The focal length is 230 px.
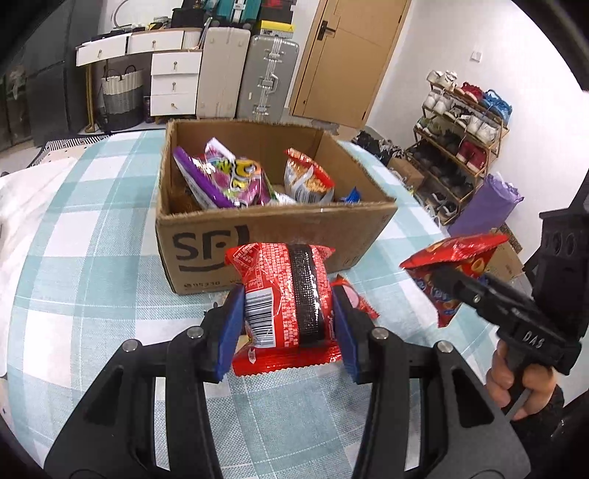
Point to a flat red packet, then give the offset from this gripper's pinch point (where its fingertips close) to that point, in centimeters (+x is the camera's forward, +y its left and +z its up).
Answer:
(284, 359), offset (-1.8, 0.3, -3.7)

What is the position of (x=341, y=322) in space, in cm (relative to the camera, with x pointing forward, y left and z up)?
(9.5, -2.4, -4.1)

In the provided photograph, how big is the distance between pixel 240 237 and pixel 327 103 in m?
3.074

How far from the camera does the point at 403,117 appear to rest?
244.1 cm

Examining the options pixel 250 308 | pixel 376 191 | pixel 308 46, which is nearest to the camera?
pixel 250 308

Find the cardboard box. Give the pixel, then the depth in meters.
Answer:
[258,228], 0.170 meters

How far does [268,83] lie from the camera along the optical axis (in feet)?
4.994

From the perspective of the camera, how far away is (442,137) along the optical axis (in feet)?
5.633

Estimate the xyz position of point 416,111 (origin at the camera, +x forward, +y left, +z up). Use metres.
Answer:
(2.206, -1.600, 1.500)

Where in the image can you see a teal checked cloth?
(92, 240)

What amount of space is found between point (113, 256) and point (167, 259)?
14.2cm

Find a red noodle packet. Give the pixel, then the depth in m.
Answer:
(284, 295), 0.117 m

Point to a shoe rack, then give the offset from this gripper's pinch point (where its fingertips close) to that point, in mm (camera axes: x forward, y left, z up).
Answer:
[460,147], offset (1382, -1561, 791)

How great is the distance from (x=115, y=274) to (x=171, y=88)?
5.842 feet

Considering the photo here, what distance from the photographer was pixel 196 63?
4.104ft

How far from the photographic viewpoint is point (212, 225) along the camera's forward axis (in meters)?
0.152

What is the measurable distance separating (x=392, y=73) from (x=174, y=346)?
3650 millimetres

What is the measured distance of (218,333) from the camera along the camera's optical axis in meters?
0.077

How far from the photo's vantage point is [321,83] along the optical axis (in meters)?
2.429

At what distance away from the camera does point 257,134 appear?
28.3cm

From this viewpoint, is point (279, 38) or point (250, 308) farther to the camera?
point (279, 38)

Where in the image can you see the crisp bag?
[460, 261]

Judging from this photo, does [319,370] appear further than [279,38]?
No
